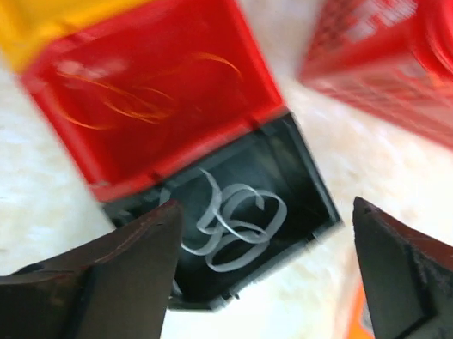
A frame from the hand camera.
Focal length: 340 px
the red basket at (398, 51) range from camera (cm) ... 17.9
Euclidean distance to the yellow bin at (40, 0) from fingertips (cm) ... 28.5
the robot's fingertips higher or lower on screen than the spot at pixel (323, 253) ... higher
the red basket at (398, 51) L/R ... right
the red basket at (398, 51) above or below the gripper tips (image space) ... above
